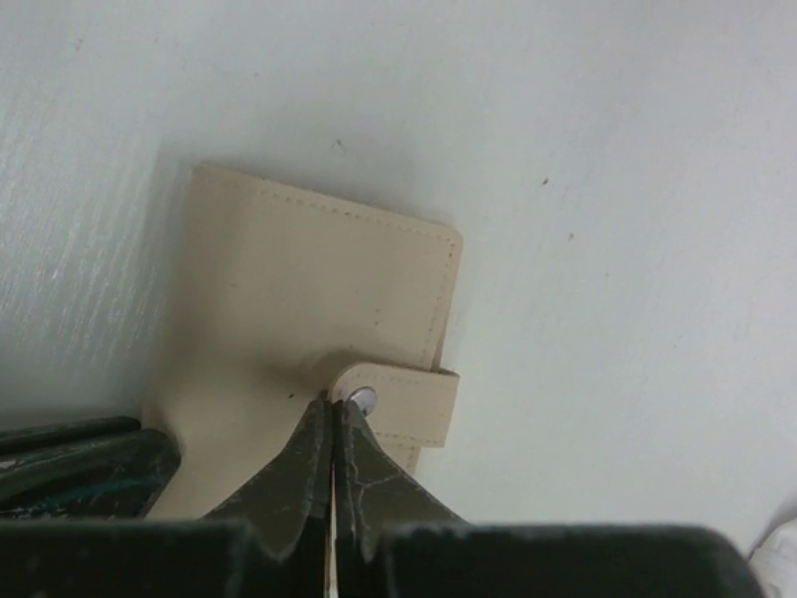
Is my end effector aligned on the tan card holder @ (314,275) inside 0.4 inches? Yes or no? no
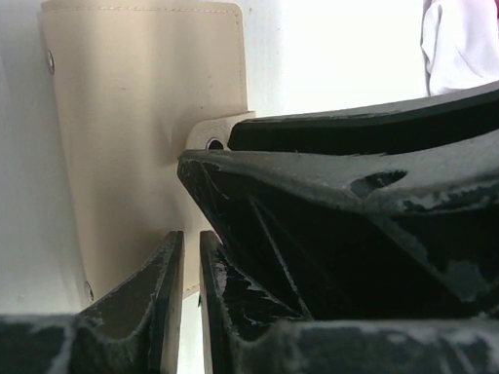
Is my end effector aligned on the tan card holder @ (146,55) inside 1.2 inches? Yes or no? no
